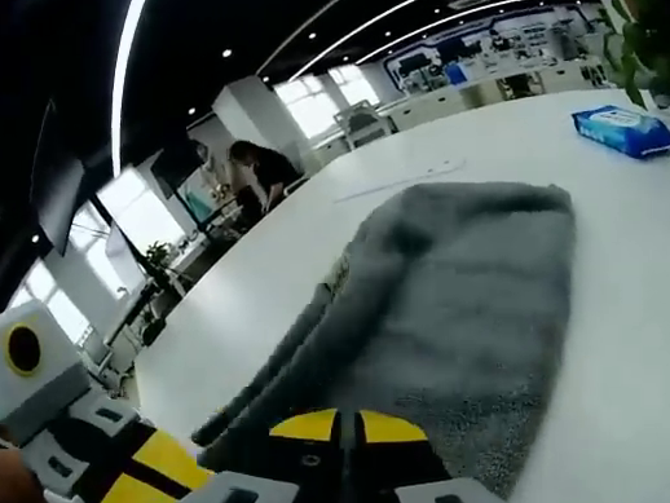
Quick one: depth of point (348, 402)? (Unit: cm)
15.0

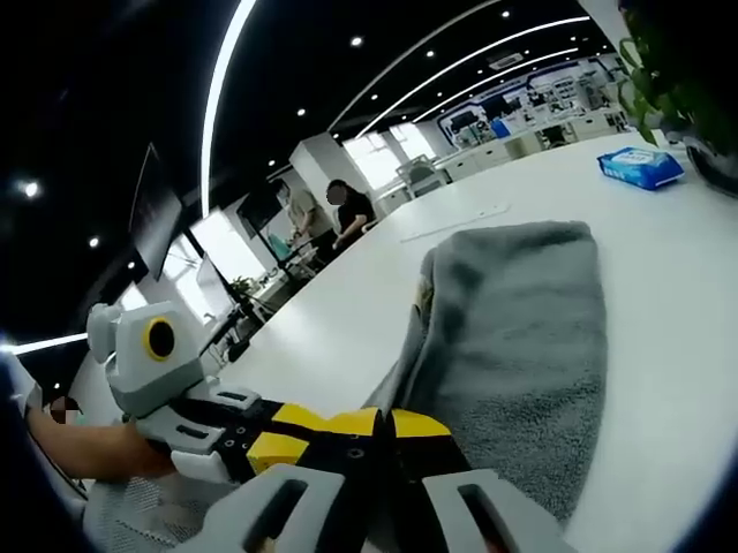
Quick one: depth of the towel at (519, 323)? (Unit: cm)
16.7

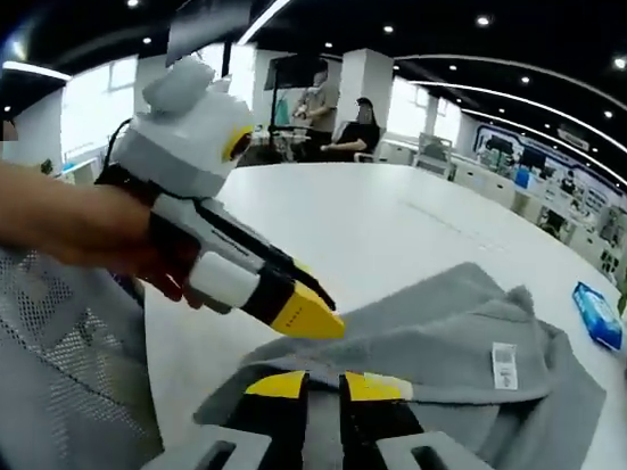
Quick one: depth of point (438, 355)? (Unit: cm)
16.4

